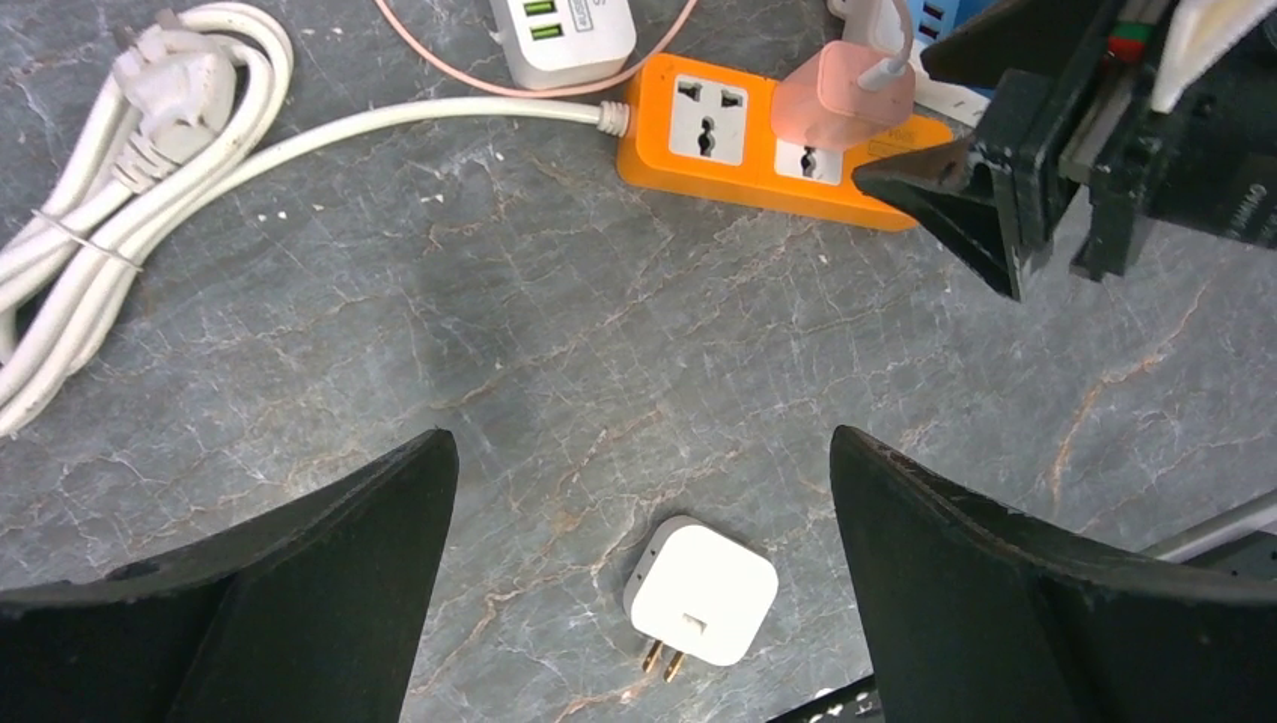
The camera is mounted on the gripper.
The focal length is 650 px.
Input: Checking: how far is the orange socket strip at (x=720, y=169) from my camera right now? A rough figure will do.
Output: Somewhere near 28 centimeters.
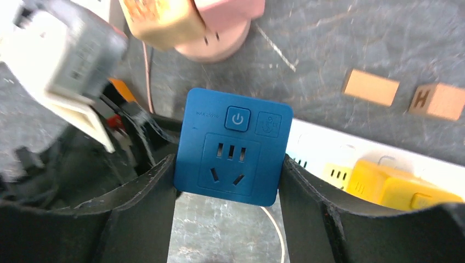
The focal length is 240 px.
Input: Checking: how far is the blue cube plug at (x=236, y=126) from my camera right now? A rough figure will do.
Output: Somewhere near 12 centimeters.
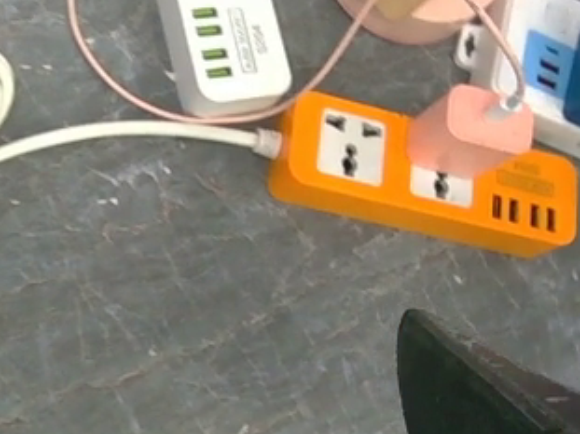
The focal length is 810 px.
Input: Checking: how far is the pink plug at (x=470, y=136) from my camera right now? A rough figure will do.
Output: Somewhere near 36 centimeters.
